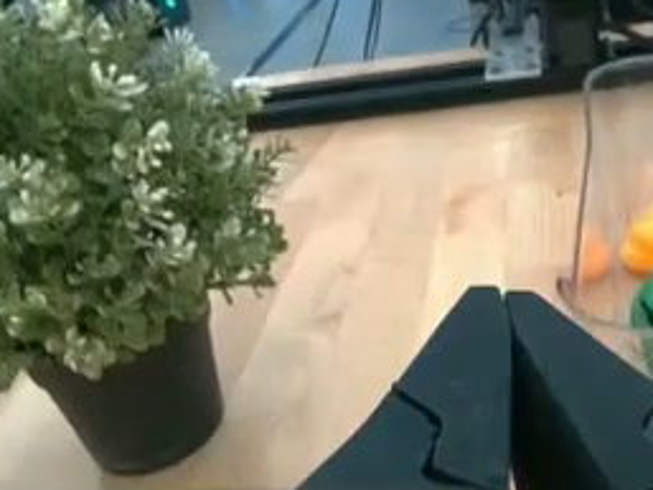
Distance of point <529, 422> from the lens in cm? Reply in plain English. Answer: Its depth is about 8.5 cm.
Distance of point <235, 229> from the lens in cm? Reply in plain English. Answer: Its depth is about 32.5 cm.
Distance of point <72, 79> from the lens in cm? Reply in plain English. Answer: Its depth is about 31.0 cm.
